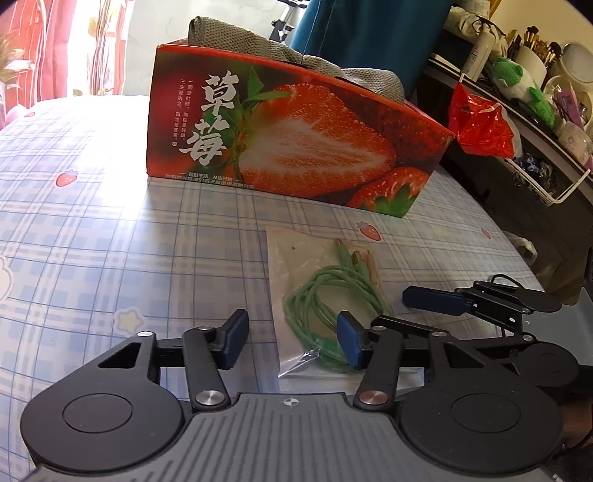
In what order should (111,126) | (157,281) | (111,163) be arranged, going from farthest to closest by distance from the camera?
1. (111,126)
2. (111,163)
3. (157,281)

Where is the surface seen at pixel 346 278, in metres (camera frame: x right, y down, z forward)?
(0.043, 0.022, 0.215)

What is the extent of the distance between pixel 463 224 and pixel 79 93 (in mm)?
935

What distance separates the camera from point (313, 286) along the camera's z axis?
0.20 m

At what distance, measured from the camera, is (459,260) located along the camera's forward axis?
1.038ft

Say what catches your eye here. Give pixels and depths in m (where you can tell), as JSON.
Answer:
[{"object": "bench", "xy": [92, 222], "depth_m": 0.182}, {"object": "coiled mint-green cable", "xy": [326, 296]}]

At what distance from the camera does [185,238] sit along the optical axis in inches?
8.05

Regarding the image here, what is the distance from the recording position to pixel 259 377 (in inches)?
5.84

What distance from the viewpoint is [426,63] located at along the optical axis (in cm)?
45.7

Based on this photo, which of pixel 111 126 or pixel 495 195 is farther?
pixel 495 195

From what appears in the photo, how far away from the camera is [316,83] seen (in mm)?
202

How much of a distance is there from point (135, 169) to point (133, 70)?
184.7 centimetres

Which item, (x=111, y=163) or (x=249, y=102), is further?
(x=111, y=163)

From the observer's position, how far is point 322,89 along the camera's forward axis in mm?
206

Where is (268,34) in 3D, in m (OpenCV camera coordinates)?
(-0.173, -1.598, 1.592)

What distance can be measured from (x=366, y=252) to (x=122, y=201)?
0.748 ft

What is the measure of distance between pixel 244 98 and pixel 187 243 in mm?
127

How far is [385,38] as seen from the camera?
430 mm
